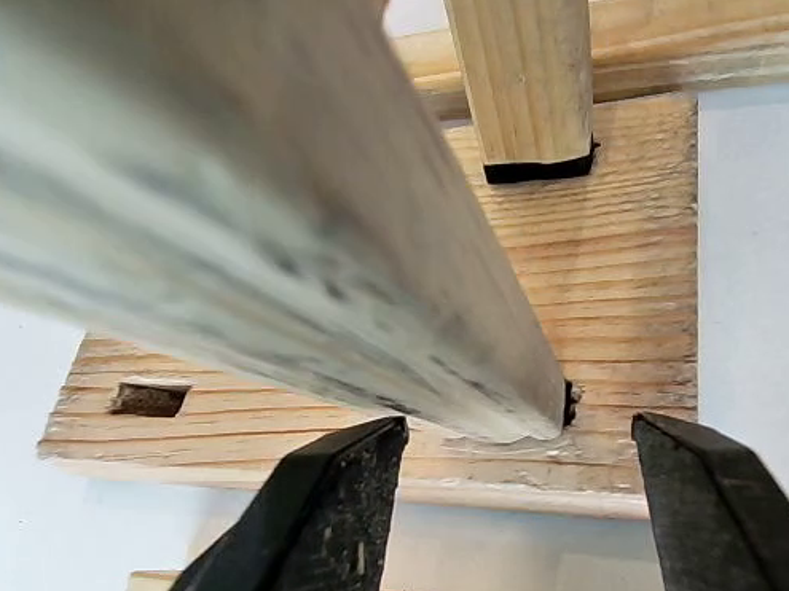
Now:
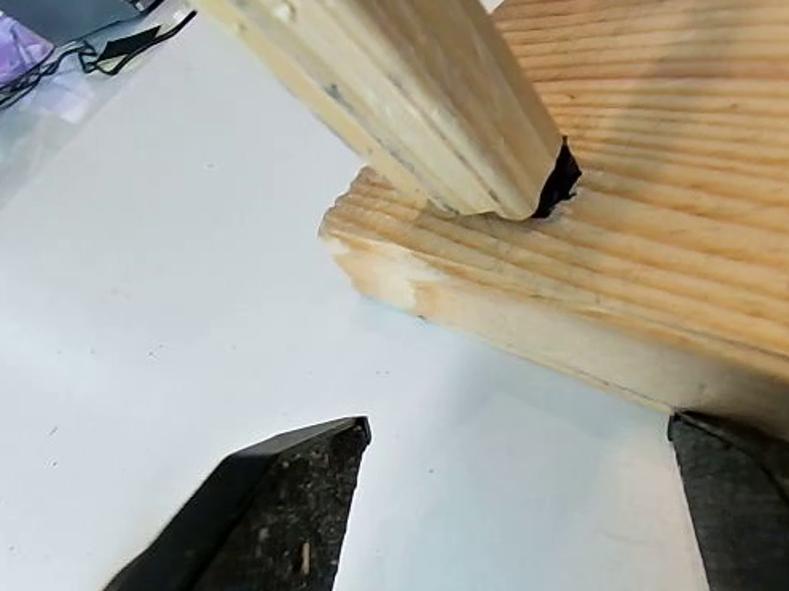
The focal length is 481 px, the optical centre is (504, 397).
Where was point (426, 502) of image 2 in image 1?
hidden
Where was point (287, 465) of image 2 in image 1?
on the gripper
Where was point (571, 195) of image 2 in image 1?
moved
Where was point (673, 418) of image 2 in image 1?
on the gripper
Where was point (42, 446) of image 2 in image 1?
out of view
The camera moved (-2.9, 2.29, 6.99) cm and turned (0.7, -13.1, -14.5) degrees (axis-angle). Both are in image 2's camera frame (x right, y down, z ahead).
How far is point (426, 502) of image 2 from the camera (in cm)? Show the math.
Same point in image 1: hidden, so can't triangulate
Depth ≈ 11.7 cm
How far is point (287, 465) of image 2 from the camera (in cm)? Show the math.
Same point in image 1: it moves with the camera, so can't triangulate
Depth ≈ 7.0 cm
